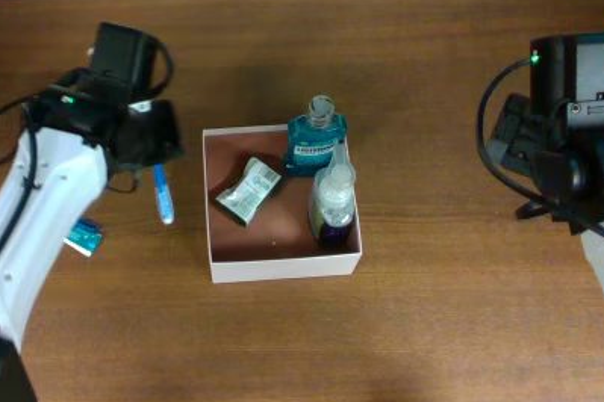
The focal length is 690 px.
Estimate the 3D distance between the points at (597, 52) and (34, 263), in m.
0.426
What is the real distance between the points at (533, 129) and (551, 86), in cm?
11.4
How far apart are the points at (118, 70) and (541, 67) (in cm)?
35.0
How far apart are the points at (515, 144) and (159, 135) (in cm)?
35.5
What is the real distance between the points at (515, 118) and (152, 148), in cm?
36.2
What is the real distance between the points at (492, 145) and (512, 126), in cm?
2.7
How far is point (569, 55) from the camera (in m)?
0.503
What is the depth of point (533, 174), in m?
0.538
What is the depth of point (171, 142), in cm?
73.8
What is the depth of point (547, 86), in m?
0.525
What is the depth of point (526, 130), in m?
0.632
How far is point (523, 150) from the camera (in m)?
0.635
